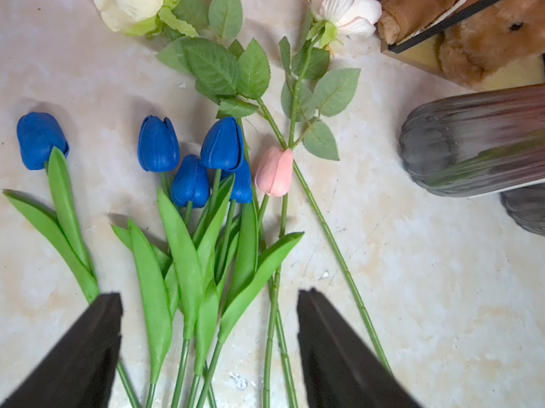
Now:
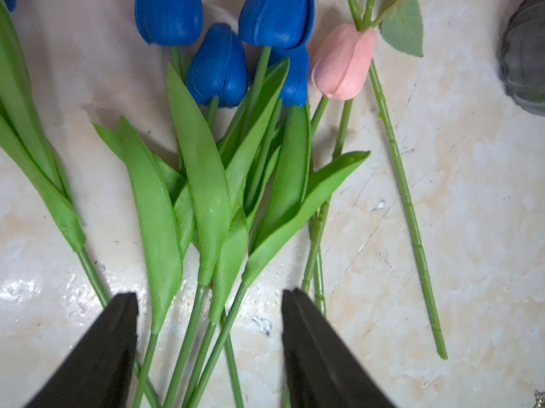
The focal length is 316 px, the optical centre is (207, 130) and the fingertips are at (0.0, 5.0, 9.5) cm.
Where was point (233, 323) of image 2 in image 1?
[214, 376]
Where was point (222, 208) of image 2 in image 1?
[196, 278]
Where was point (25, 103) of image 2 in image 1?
[72, 216]
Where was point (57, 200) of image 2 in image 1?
[87, 280]
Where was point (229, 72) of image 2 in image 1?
[196, 185]
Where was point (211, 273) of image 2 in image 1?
[193, 329]
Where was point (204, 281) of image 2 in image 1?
[188, 336]
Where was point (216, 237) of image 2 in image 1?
[194, 300]
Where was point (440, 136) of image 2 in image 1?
[365, 216]
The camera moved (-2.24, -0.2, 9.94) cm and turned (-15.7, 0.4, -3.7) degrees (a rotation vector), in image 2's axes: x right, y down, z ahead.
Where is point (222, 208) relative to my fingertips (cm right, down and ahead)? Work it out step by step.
Same point in image 1: (196, 278)
Lens distortion: small
Without the rotation = (196, 278) rotated by (15.7, -0.4, 3.7) degrees = (189, 181)
Parallax in x = 189 - 222 = -33 px
Pixels from centre = 189 - 207 = -18 px
Depth = (focal length * move right - pixels from centre * move ahead) / parallax = (316 * (-2.24) - (-18) * 9.94) / (-33) = (-707.84 - (-178.92)) / (-33) = -528.92 / (-33) = 16.0 cm
Right of the camera ~ 0.8 cm
Down from the camera ~ 3.7 cm
Offset = (right, down, depth) - fingertips = (0.8, 3.7, 16.0) - (0.0, 5.0, 9.5) = (0.8, -1.3, 6.5) cm
Between the fingers? no
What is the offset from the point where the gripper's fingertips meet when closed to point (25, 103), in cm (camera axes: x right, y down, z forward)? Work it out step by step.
Same point in image 1: (72, 216)
Lens distortion: small
Without the rotation = (72, 216) rotated by (15.7, -0.4, 3.7) degrees = (71, 119)
Parallax in x = 71 - 25 = 46 px
Pixels from centre = 71 - 207 = -136 px
Depth = (focal length * move right - pixels from centre * move ahead) / parallax = (316 * (-2.24) - (-136) * 9.94) / 46 = (-707.84 - (-1351.84)) / 46 = 644 / 46 = 14.0 cm
Right of the camera = (x - centre x) * depth / focal length = (25 - 207) * 14.0 / 316 = -8.1 cm
Down from the camera = (y - centre y) * depth / focal length = (103 - 130) * 14.0 / 316 = -1.2 cm
Offset = (right, down, depth) - fingertips = (-8.1, -1.2, 14.0) - (0.0, 5.0, 9.5) = (-8.1, -6.2, 4.5) cm
Between the fingers? no
